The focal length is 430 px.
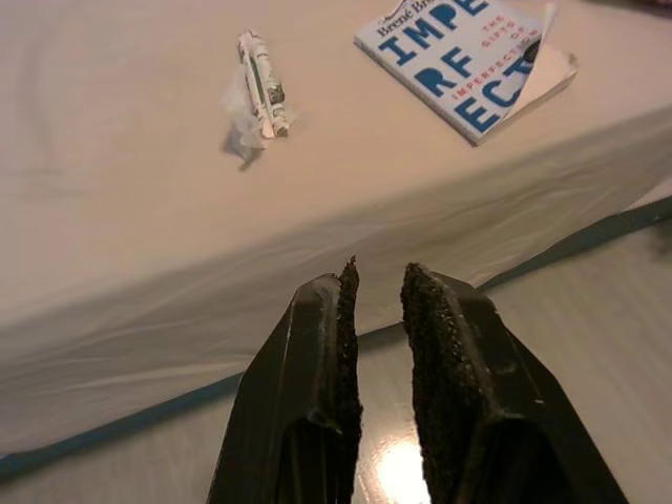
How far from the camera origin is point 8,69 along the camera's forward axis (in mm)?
462

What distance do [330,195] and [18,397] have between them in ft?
1.146

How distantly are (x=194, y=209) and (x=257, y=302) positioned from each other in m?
0.113

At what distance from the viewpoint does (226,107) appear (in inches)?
16.69

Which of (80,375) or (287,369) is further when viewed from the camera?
(80,375)

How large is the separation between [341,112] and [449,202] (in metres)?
0.144

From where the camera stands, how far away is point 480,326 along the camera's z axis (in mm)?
72

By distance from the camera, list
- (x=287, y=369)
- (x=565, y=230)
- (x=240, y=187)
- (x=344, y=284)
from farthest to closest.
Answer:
1. (x=565, y=230)
2. (x=240, y=187)
3. (x=344, y=284)
4. (x=287, y=369)

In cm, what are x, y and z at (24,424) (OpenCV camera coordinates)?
(-31.9, 18.1, 43.1)

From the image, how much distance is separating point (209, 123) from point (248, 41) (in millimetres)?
127

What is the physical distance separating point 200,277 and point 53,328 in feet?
0.415

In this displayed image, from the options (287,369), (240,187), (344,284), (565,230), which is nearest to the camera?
(287,369)

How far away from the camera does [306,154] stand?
41.3cm

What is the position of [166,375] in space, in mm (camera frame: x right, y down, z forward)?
(-189, 142, 468)

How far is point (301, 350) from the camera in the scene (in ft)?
0.225

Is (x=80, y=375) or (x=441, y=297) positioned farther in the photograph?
(x=80, y=375)

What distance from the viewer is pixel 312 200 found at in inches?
15.47

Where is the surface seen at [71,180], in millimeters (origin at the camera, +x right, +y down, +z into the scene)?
(-250, -64, 398)

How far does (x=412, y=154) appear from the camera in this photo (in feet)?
1.362

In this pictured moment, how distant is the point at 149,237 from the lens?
37.2cm

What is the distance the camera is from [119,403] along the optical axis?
1.551 ft

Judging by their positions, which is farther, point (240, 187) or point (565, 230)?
point (565, 230)

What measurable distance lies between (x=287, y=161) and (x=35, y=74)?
0.306 m
